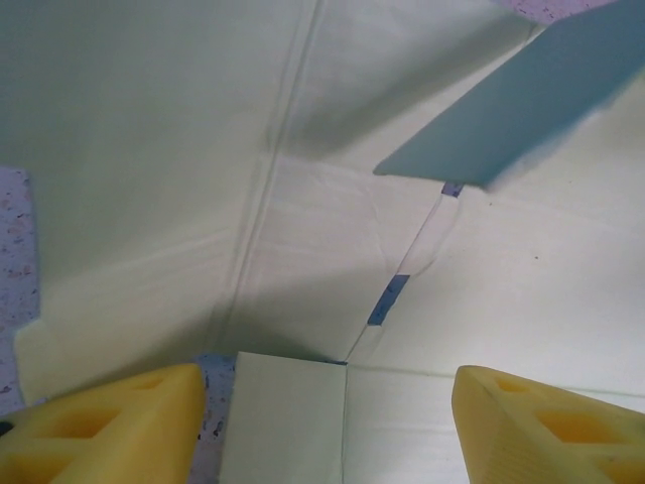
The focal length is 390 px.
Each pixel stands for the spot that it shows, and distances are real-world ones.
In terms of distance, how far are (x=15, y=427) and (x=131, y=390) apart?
18mm

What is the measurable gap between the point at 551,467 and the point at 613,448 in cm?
1.1

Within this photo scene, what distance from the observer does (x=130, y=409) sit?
6.9 centimetres

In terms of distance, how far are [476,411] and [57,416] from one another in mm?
79

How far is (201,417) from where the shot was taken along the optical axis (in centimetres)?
9.3

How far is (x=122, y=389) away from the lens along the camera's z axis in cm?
7.6

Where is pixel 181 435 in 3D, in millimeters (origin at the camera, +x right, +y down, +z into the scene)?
(-30, 41, 82)

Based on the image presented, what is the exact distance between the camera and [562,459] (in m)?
0.055

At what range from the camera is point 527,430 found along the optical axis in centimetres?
6.2

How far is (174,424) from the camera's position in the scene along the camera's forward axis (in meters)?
0.079

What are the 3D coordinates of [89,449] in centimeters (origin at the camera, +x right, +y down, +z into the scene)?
(-3.5, 3.1, 5.8)

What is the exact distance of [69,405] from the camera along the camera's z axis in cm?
7.0

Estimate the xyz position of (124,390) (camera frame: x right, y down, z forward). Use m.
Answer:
(-0.038, 0.029, 0.076)

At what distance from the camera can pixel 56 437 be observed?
65 millimetres

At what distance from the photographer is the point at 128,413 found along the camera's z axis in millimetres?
68
